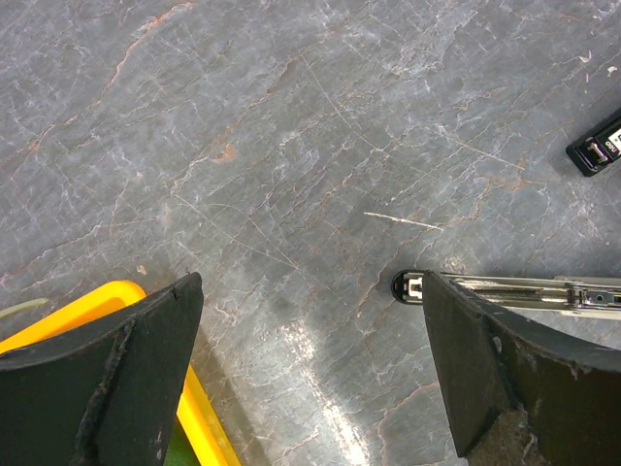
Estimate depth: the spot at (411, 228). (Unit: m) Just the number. 0.327
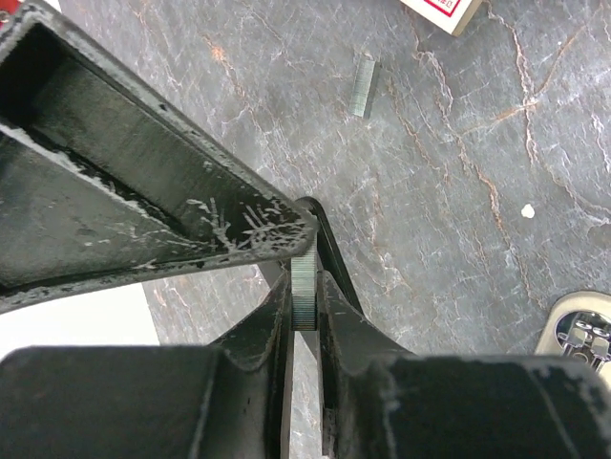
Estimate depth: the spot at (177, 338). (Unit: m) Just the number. 0.541
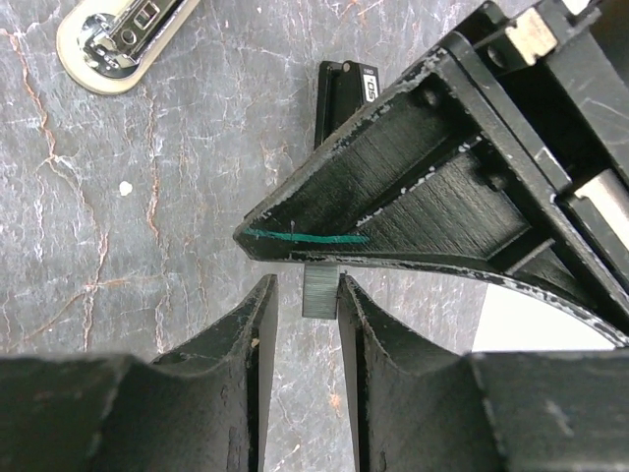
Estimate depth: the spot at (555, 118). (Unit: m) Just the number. 0.099
